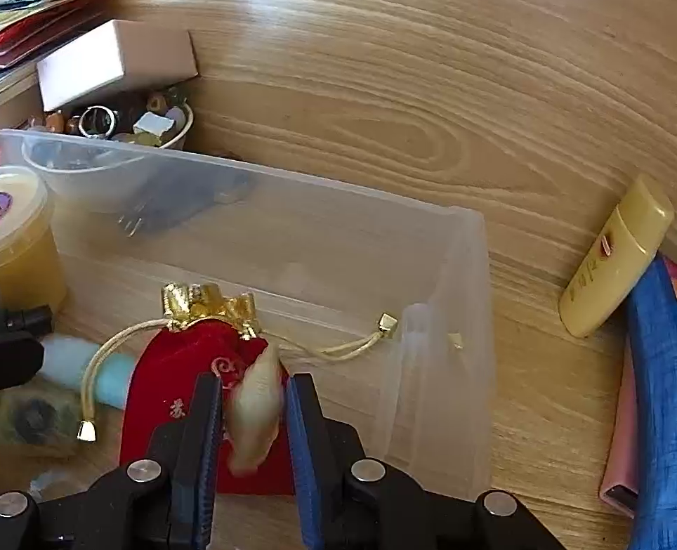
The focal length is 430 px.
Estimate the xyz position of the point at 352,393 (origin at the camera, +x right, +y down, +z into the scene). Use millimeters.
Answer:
(8, 53, 192)

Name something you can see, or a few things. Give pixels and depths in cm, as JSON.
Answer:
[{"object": "shell", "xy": [256, 412], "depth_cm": 11.8}]

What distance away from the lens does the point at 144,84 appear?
212mm

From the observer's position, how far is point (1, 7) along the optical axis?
0.164 metres

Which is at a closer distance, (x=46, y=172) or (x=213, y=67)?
(x=46, y=172)

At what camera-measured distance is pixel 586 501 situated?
17.1 cm

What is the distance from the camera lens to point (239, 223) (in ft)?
0.635

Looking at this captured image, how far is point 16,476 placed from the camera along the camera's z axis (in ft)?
0.418

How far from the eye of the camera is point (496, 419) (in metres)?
0.197

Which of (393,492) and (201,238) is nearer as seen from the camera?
(393,492)

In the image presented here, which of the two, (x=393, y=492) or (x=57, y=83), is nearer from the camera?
(x=393, y=492)

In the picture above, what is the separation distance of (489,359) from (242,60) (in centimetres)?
21.9

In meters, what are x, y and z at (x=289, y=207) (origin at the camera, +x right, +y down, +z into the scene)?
(-0.020, -0.029, 0.183)

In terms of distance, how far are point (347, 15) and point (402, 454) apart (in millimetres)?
218

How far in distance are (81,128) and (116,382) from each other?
0.478 ft

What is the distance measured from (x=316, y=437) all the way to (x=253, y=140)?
0.228 metres

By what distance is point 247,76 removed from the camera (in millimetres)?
246

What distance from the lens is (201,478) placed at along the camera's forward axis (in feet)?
0.241
